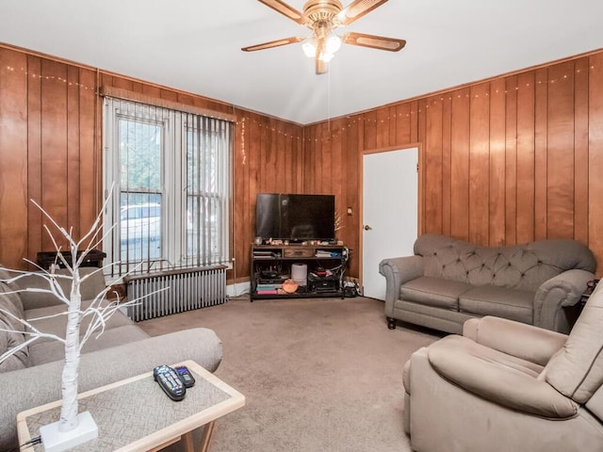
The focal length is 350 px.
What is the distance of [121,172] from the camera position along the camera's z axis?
3.70 meters

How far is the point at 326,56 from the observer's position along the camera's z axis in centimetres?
238

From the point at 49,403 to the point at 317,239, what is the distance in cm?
392

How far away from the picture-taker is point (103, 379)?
1270 mm

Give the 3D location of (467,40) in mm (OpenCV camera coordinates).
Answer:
(1409, -1577, 2936)

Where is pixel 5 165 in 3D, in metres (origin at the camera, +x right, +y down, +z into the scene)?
(-2.61, -0.54, 3.05)

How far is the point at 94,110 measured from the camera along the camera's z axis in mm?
3559

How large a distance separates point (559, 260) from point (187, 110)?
164 inches

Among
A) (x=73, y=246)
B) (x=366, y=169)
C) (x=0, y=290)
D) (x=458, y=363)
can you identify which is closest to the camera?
(x=73, y=246)

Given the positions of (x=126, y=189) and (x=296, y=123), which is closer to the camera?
(x=126, y=189)

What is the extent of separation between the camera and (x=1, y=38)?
2939 mm

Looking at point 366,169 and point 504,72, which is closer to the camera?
point 504,72

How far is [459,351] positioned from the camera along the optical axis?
1.61m

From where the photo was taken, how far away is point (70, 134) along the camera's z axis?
3.41 metres

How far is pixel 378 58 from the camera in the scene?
3.28 m

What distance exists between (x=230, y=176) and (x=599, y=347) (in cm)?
412

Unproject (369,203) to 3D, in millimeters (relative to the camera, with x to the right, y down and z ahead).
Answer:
(956, -310, 4848)

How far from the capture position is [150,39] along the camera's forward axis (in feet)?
9.66

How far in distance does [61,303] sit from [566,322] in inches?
153

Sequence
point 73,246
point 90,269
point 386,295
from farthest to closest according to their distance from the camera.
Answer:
point 386,295
point 90,269
point 73,246

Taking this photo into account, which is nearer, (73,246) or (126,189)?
(73,246)

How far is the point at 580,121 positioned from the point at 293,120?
141 inches

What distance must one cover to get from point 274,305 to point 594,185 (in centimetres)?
351
